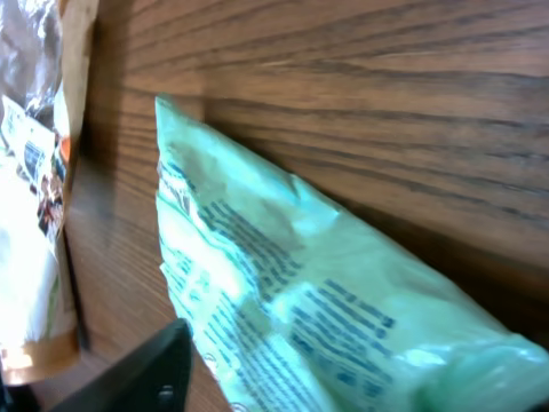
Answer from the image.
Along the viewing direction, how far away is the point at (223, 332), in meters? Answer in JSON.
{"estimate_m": 0.101}
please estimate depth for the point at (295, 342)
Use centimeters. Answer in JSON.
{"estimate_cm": 8.2}
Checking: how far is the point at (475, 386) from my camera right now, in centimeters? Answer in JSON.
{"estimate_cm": 6.0}
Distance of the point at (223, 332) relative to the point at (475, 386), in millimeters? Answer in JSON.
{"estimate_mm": 62}
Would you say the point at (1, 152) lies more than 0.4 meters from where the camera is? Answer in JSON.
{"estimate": false}
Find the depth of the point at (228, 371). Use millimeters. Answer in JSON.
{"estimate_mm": 100}
